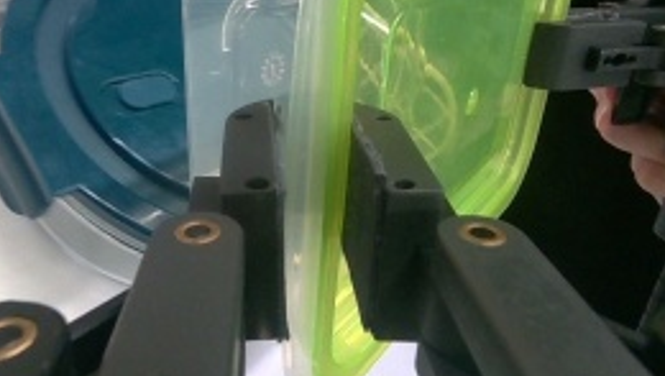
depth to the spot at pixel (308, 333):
4.5 in
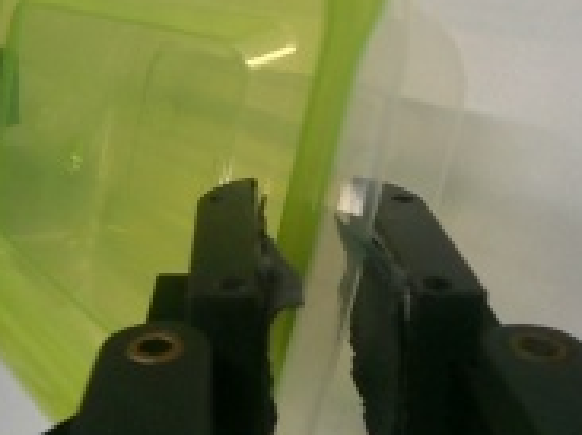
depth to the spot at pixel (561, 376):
2.7 in
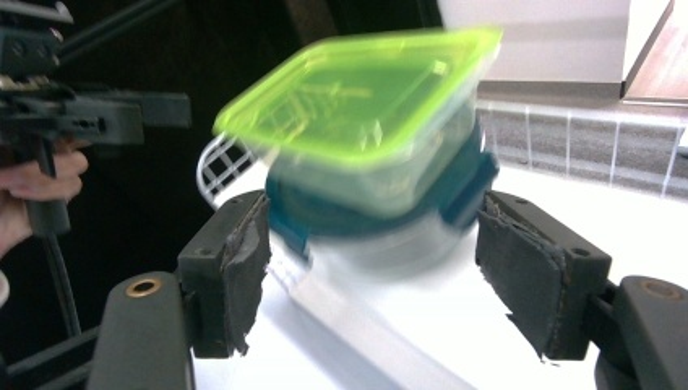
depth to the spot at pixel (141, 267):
47.9 in
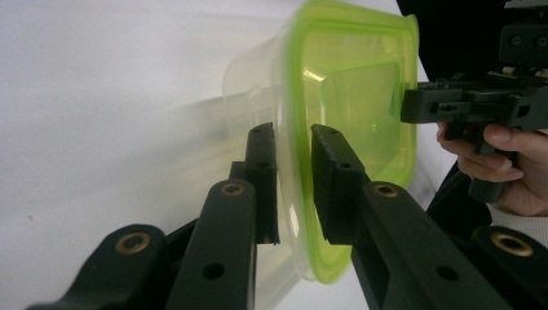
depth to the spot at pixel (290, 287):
6.1 in
